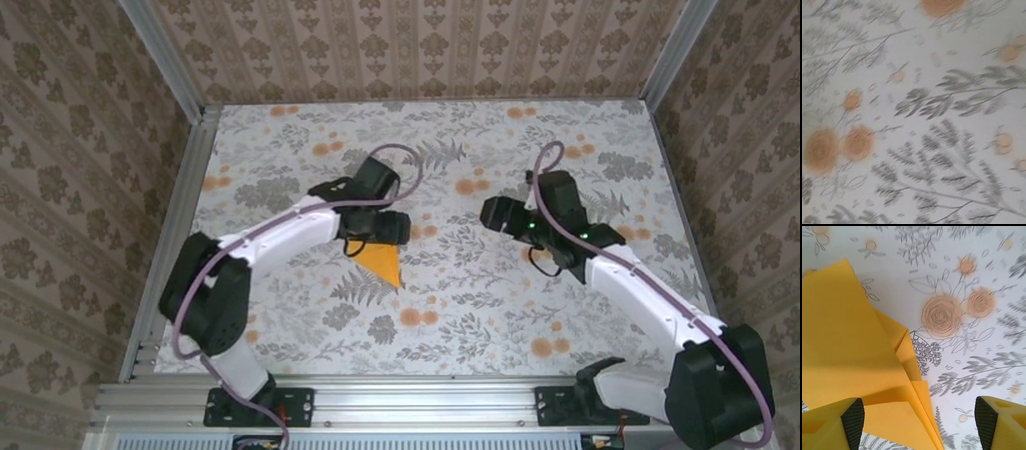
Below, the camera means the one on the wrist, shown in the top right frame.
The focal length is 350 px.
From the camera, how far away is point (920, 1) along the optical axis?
0.927 feet

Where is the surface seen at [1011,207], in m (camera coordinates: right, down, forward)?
(0.061, 0.060, 0.219)

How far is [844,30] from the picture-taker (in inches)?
12.55

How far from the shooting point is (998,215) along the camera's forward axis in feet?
0.730

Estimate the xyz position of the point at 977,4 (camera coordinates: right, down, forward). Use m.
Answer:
(0.047, -0.080, 0.256)

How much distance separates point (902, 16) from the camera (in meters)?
0.289

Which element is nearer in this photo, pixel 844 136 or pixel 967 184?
pixel 967 184

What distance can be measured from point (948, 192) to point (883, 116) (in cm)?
8.1

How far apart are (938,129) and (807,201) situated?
0.452 feet

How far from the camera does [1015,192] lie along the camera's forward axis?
22.0 cm

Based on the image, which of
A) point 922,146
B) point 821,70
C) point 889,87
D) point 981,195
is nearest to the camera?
point 981,195

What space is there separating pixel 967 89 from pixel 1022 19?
0.061 m

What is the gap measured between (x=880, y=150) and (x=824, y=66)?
10.5 centimetres

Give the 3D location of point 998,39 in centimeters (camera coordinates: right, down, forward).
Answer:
(6.0, -5.1, 24.3)

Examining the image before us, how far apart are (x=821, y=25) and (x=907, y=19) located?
9.8 cm

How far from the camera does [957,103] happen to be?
0.821ft

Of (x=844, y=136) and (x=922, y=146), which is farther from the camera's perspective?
(x=844, y=136)

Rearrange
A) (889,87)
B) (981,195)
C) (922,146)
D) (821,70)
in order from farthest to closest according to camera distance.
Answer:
(821,70) → (889,87) → (922,146) → (981,195)

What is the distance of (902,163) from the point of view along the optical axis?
0.263 metres

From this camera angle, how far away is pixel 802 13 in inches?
13.91

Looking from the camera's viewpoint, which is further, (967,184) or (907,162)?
(907,162)

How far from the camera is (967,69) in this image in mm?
251

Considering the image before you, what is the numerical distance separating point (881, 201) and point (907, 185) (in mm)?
26
